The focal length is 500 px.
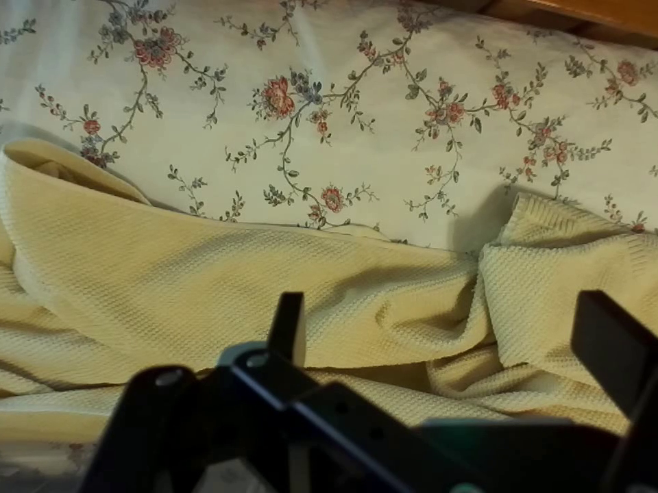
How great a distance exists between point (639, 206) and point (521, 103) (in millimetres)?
169

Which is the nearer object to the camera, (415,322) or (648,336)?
(648,336)

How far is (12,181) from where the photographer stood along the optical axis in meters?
0.428

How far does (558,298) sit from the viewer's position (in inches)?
17.78

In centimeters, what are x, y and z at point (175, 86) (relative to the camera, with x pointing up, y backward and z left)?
(15.0, -47.9, 14.3)

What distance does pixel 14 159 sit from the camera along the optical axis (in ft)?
1.465

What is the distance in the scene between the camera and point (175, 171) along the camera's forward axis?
502 millimetres

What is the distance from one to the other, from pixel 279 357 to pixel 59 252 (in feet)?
1.362

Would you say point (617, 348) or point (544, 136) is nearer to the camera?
point (617, 348)

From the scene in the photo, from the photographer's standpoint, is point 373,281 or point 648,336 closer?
point 648,336

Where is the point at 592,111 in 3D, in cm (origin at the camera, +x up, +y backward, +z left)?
(13.7, -49.8, -26.6)

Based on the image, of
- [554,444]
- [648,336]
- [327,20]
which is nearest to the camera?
[554,444]

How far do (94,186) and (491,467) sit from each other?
1.608 ft

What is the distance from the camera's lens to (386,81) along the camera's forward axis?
1.587 ft

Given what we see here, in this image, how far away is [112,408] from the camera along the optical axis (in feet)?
1.680

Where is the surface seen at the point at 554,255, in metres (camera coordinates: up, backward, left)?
(-0.008, -0.444, -0.203)

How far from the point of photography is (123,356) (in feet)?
1.629

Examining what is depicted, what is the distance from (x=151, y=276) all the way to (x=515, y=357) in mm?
360

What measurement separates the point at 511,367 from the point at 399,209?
0.195 m

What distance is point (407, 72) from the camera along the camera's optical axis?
48.3cm

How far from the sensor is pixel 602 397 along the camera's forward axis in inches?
18.78

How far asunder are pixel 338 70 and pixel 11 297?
15.14 inches

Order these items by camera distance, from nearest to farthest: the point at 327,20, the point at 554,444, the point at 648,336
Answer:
the point at 554,444
the point at 648,336
the point at 327,20
